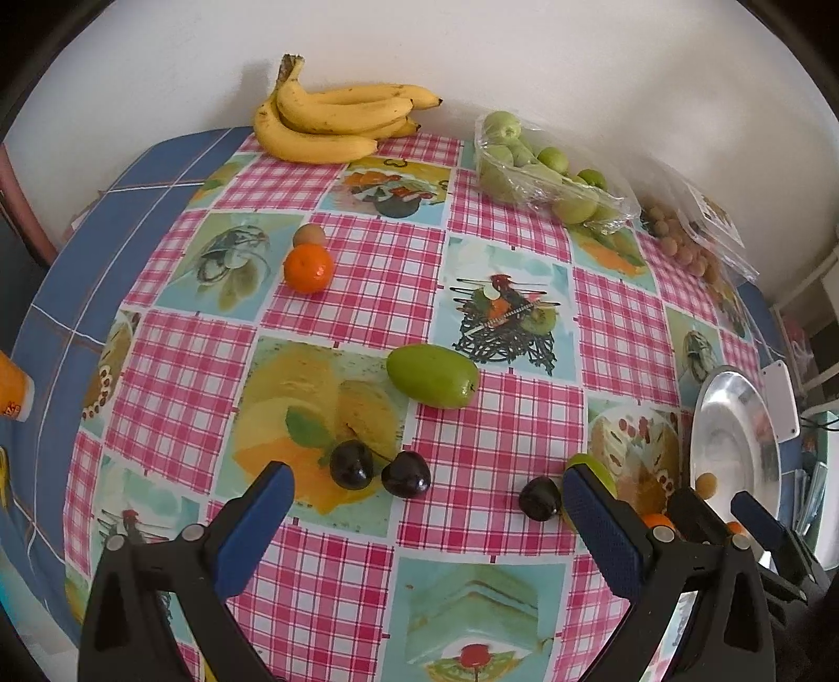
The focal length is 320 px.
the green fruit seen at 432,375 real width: 1.4 inches
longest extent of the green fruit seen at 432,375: 2.2 inches
